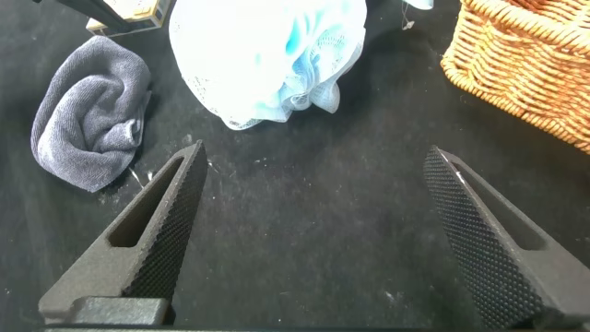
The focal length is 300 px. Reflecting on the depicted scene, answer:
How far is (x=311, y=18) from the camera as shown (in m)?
0.173

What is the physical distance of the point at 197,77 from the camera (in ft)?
0.690

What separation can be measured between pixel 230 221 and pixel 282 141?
7.2 cm

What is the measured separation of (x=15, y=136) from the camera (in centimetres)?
33.4

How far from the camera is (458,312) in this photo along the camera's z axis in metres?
0.159

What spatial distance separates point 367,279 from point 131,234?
0.137 meters

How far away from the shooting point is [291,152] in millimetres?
228

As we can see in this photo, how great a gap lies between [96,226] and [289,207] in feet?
0.567

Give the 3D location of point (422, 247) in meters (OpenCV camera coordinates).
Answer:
(0.077, 0.046, 0.176)

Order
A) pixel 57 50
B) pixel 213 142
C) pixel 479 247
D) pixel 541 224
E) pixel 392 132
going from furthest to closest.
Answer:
pixel 57 50 → pixel 213 142 → pixel 392 132 → pixel 541 224 → pixel 479 247

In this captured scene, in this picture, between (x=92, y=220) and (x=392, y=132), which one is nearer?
(x=392, y=132)

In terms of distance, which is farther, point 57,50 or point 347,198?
point 57,50

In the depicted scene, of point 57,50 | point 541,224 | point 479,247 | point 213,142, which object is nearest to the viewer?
point 479,247

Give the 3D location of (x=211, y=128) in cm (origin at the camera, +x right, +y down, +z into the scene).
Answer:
(-7.0, -3.5, 25.9)

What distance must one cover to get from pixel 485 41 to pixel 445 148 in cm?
6.6

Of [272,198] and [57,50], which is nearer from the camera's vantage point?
[272,198]

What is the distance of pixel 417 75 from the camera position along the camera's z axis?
0.224m

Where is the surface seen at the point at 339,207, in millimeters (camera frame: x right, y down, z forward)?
(31, 25, 200)

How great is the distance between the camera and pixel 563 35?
138 mm

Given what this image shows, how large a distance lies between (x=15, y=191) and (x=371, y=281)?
0.351 meters

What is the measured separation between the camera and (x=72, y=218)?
10.41 inches

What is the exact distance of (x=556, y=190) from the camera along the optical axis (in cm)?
16.9

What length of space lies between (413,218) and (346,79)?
12.0cm
